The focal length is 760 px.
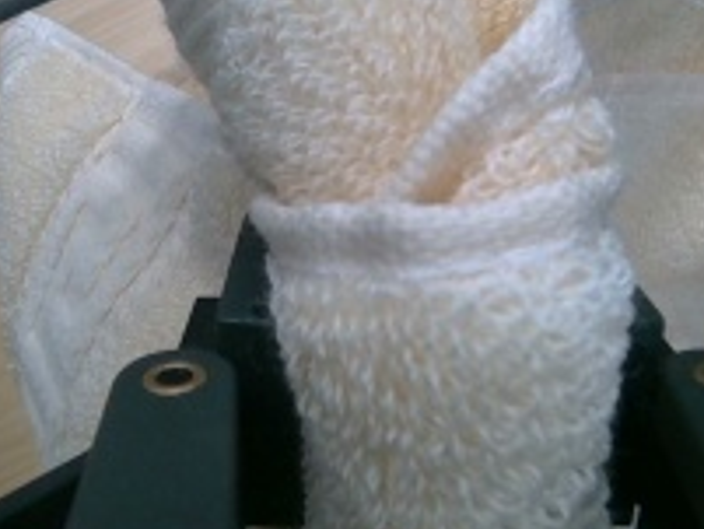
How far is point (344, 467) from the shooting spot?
7.8cm

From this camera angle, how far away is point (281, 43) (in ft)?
0.250

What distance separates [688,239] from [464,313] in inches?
3.62

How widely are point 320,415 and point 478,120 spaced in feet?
0.111

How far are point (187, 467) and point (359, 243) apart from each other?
26mm

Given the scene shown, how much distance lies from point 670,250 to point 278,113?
0.100 m

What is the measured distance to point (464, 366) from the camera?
0.240ft

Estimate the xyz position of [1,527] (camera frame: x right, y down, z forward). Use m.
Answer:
(-0.031, 0.023, 0.067)

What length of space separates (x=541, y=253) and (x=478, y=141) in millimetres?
13

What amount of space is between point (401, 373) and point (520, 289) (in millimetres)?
14

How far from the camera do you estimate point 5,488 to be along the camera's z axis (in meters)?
0.298

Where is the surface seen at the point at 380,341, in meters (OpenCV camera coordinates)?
(0.003, 0.007, 0.075)

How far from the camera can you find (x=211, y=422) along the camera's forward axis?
0.225 ft

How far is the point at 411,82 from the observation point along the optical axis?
7.9 centimetres

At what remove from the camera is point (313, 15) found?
0.249ft

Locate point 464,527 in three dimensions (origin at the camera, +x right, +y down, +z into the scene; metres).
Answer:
(0.011, 0.025, 0.075)

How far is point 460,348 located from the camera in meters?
0.073

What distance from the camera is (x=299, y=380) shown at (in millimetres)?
80
